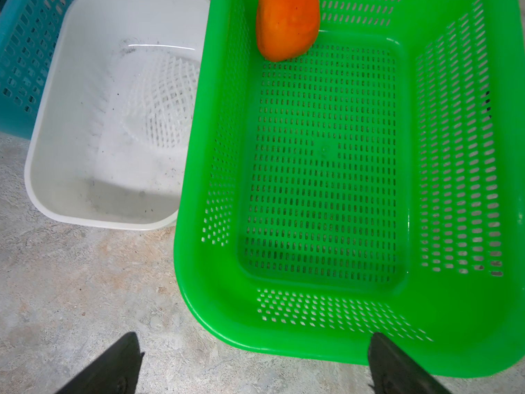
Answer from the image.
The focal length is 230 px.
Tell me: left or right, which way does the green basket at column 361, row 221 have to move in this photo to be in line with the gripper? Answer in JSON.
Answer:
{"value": "left"}
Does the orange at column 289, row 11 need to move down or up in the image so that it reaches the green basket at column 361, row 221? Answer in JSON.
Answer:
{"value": "down"}
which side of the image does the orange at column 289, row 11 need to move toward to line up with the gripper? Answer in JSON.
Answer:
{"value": "left"}
